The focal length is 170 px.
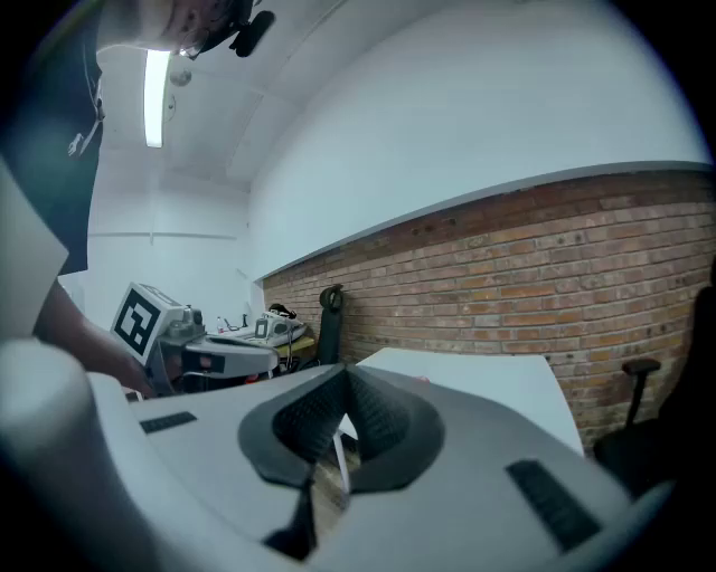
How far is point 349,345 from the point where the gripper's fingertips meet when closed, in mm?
1114

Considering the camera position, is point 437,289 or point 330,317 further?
point 330,317

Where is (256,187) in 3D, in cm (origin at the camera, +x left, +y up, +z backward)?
(145.8, 143.0, -206.6)

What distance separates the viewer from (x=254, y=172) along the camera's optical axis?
2.089m

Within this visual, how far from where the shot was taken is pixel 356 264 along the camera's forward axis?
1089 mm

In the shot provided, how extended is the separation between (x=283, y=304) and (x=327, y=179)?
137.4 centimetres

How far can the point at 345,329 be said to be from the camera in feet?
3.871

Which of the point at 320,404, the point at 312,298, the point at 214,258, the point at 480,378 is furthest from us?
the point at 214,258

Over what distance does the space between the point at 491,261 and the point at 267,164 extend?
2584 mm

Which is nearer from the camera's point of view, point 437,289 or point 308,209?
point 437,289

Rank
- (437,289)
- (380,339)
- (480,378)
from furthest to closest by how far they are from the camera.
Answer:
(380,339) > (437,289) > (480,378)

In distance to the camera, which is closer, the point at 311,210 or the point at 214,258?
the point at 311,210

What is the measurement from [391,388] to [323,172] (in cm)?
133.5

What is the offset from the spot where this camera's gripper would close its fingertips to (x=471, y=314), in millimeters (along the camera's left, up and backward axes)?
(-514, -79, -552)

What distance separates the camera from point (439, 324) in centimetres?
75.7

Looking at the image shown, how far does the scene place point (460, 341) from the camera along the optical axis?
2.260ft

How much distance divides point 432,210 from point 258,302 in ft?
7.785

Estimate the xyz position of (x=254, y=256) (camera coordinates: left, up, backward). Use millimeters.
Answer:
(1375, 382, -2069)

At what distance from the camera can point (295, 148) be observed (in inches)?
52.87

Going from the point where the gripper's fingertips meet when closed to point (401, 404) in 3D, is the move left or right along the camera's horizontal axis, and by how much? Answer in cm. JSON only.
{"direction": "right", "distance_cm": 2.7}

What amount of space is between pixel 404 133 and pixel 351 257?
2.560 ft

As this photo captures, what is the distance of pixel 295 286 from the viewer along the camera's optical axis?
1.613 metres

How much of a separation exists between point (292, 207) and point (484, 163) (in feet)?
4.575

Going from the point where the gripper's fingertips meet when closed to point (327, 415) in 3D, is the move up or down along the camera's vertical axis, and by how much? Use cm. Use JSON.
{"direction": "down", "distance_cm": 2.2}

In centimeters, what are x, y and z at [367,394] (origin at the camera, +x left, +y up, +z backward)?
(-0.6, -6.1, -8.4)

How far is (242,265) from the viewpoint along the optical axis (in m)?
2.171

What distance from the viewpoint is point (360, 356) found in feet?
3.572
